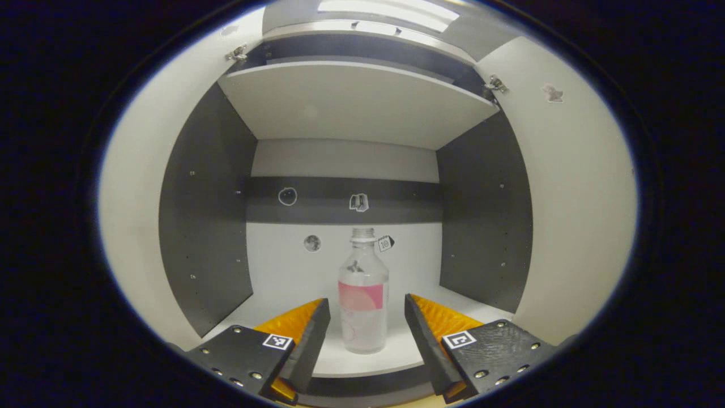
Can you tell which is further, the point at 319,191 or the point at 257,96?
the point at 319,191

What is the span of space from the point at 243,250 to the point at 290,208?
15.6cm

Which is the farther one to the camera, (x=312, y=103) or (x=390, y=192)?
(x=390, y=192)

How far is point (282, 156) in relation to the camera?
39.2 cm

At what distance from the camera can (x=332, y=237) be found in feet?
1.299

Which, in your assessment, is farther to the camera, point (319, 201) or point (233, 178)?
point (319, 201)

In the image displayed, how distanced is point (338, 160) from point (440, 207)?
1.012ft

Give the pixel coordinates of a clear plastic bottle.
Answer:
(362, 289)

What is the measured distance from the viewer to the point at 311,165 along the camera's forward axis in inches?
16.01

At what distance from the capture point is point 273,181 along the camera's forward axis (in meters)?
0.379

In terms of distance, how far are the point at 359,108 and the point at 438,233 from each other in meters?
0.403

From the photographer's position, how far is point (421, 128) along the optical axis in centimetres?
38.3

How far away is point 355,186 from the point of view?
1.388 feet

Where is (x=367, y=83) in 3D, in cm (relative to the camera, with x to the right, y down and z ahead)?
(0.8, -23.7, 23.9)

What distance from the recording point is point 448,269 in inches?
16.66

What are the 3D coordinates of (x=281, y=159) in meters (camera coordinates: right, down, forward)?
(-0.197, -0.130, 0.390)

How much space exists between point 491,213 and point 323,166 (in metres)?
0.394

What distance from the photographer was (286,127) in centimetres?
35.9
